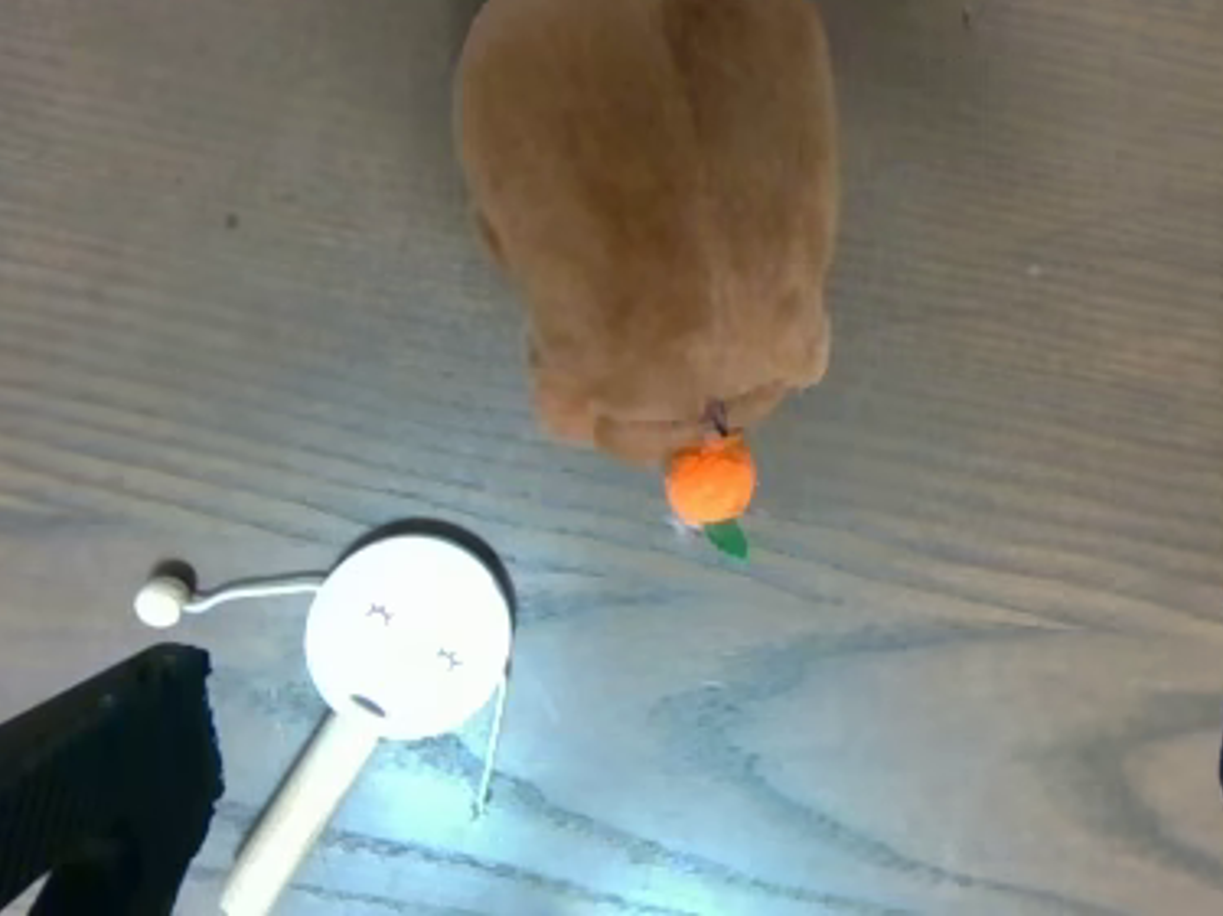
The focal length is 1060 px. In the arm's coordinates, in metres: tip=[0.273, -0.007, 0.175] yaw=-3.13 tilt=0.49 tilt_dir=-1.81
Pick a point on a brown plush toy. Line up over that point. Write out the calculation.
Brown plush toy: at (644, 63)
Where the gripper would land: (607, 469)
Gap right in the image ~ 0.002 m
Gap up in the image ~ 0.085 m
Image right, in the arm's axes = (cos(yaw), sin(yaw)) = (cos(-3.13), sin(-3.13)) = (-1.000, -0.012)
Image up, in the arm's axes = (-sin(yaw), cos(yaw)) = (0.012, -1.000)
Move = gap right * image right + gap up * image up = 0.002 * (-1.000, -0.012) + 0.085 * (0.012, -1.000) = (-0.001, -0.085) m
Goal = tip + move = (0.273, -0.007) + (-0.001, -0.085) = (0.272, -0.092) m
Length of the move = sqrt((-0.001)**2 + (-0.085)**2) = 0.085 m
Already lined up (within 0.02 m)? 0.085 >= 0.02, so no
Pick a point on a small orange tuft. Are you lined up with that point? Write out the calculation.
Small orange tuft: at (709, 474)
Where the gripper would land: (607, 469)
Gap right in the image ~ 0.020 m
Gap up in the image ~ 0.004 m
Image right, in the arm's axes = (cos(yaw), sin(yaw)) = (cos(-3.13), sin(-3.13)) = (-1.000, -0.012)
Image up, in the arm's axes = (-sin(yaw), cos(yaw)) = (0.012, -1.000)
Move = gap right * image right + gap up * image up = 0.020 * (-1.000, -0.012) + 0.004 * (0.012, -1.000) = (-0.020, -0.004) m
Goal = tip + move = (0.273, -0.007) + (-0.020, -0.004) = (0.253, -0.011) m
Length of the move = sqrt((-0.020)**2 + (-0.004)**2) = 0.02040 m
Lined up (within 0.02 m)? 0.02040 >= 0.02, so no
